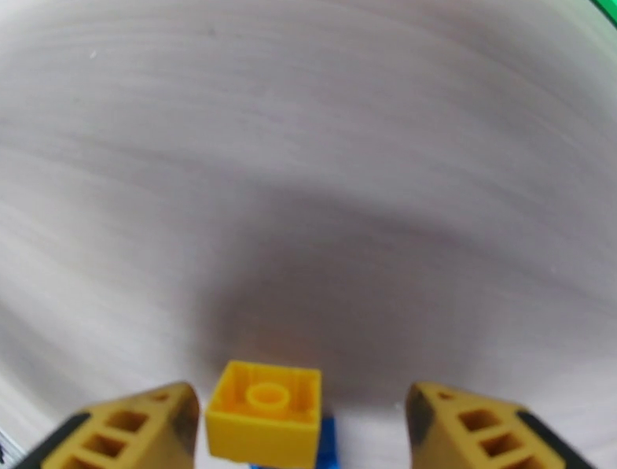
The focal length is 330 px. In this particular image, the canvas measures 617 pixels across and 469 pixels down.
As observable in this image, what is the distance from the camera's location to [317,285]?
102 millimetres

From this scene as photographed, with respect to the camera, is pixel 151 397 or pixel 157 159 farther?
pixel 157 159

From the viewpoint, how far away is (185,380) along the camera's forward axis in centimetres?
10.8

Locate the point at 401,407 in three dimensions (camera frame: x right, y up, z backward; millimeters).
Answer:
(35, -64, -107)

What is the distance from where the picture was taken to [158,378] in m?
0.109

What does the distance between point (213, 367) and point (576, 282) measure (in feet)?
0.488

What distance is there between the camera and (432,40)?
0.296 ft

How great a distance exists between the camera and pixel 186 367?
108 mm

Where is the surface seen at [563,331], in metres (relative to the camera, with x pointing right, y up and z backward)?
(0.110, -0.041, -0.101)

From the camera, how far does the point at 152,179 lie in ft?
0.326

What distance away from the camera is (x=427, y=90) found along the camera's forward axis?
0.093 m

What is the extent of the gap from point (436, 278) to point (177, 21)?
0.128 metres

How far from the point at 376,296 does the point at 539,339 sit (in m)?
0.077

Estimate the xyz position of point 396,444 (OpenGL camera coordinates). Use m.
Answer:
(0.036, -0.085, -0.109)

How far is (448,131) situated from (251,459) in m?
0.117

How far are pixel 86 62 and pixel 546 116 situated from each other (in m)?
0.182

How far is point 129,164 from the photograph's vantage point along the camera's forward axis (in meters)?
0.099

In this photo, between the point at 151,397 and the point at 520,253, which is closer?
the point at 151,397

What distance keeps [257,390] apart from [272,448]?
0.019 meters

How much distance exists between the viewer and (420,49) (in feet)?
0.298
